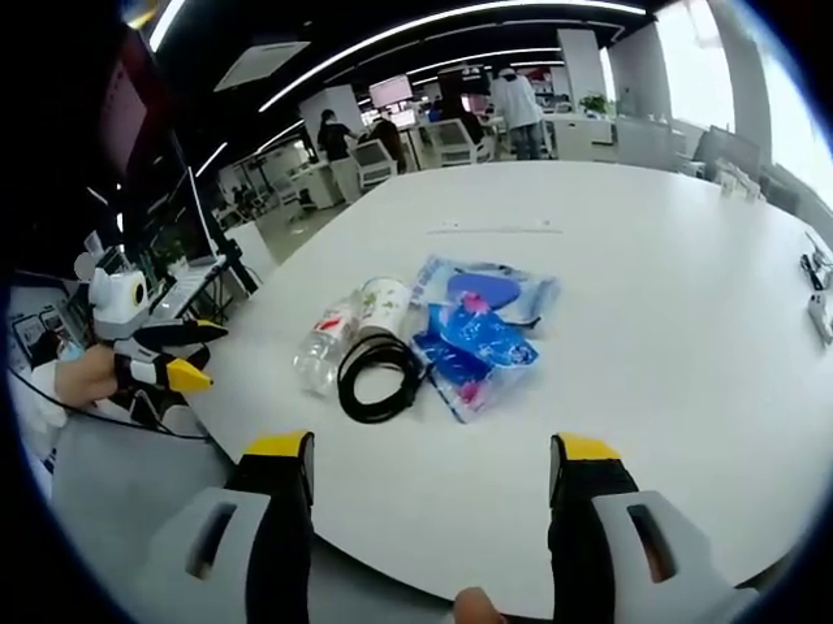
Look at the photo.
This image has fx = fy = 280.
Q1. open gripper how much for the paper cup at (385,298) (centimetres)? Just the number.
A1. 6.0

